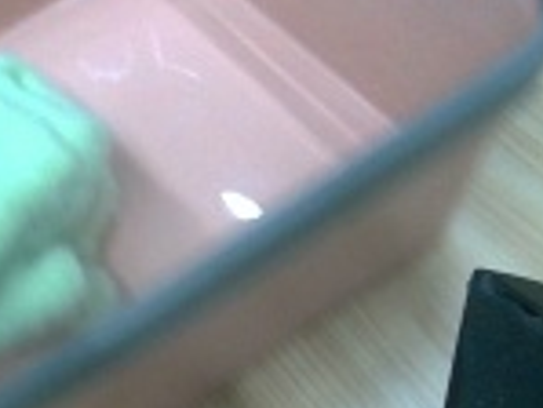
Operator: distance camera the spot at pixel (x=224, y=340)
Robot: Approximately 20.5 cm.
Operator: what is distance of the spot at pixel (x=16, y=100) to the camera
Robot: Around 22.3 cm.
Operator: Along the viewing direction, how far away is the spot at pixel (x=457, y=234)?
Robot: Looks like 26.5 cm.
